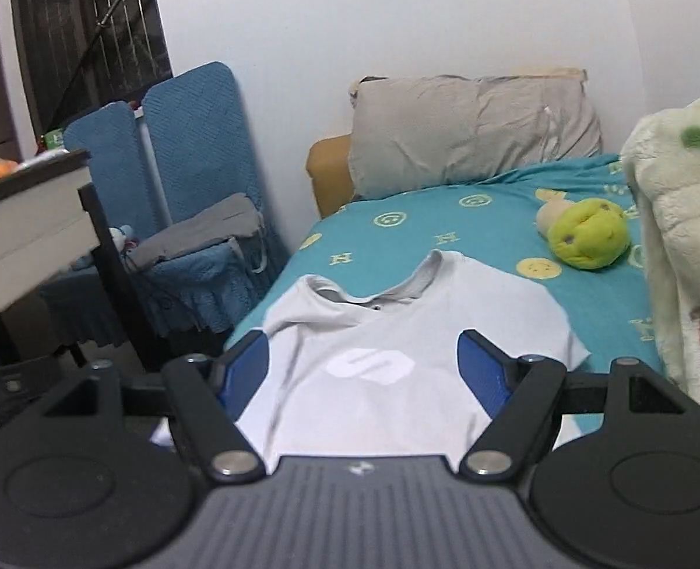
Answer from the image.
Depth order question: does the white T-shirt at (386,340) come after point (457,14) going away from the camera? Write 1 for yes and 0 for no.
0
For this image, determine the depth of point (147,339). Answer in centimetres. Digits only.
90.7
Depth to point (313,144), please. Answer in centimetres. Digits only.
128.9
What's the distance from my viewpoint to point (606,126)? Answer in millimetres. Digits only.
1123
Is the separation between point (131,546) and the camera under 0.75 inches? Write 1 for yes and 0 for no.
0
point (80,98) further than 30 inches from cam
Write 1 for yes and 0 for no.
1
